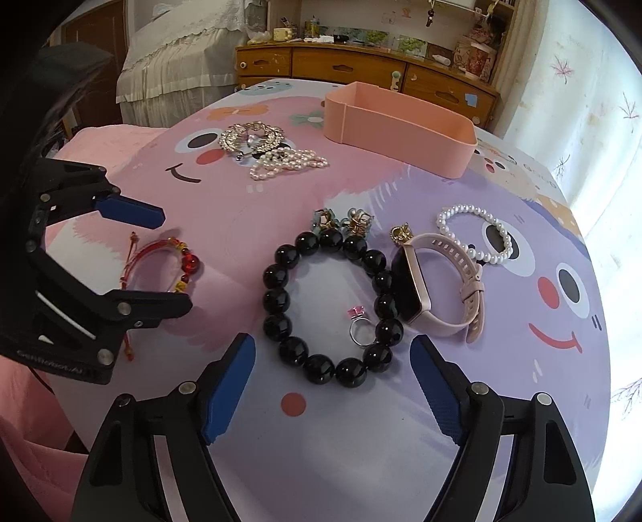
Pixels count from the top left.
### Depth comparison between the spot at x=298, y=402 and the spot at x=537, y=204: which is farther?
The spot at x=537, y=204

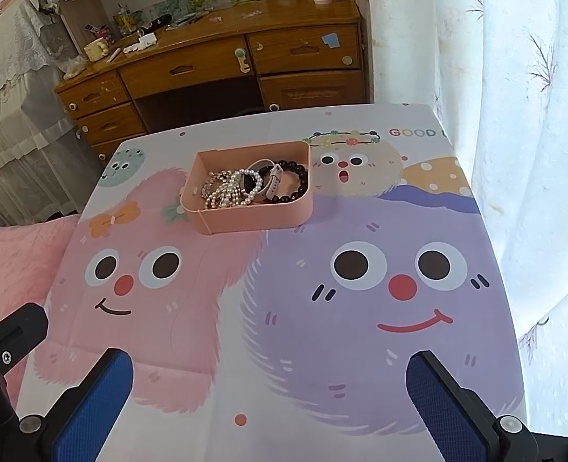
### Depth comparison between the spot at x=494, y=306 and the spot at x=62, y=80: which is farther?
The spot at x=62, y=80

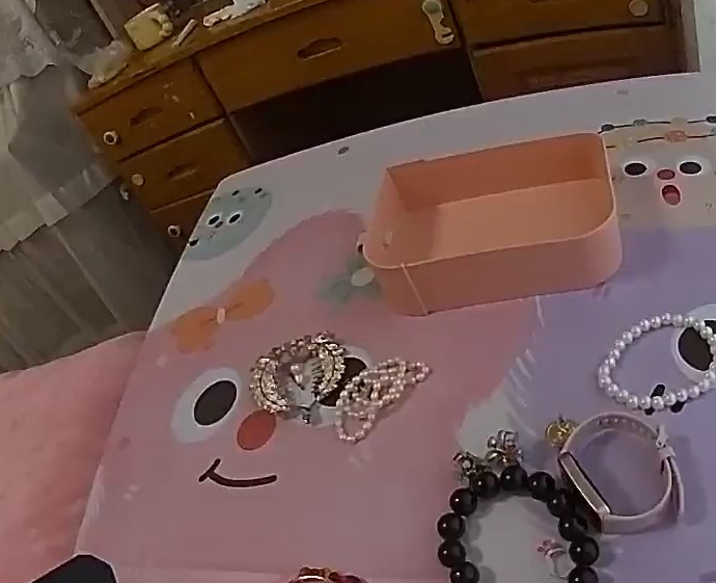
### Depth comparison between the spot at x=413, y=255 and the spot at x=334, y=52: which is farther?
The spot at x=334, y=52

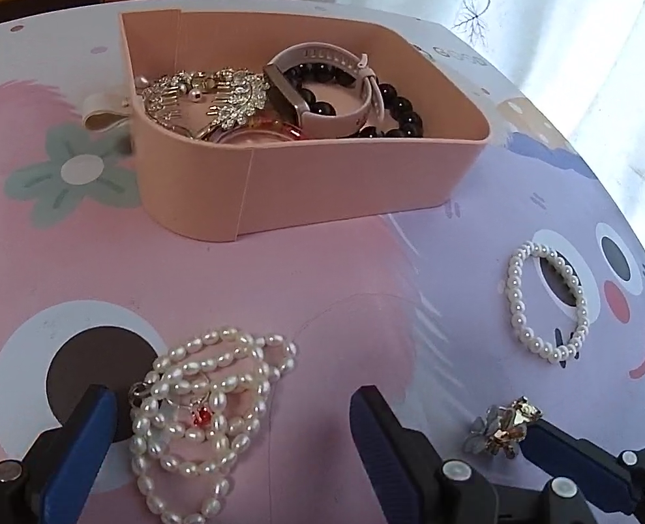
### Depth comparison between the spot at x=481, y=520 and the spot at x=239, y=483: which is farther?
The spot at x=239, y=483

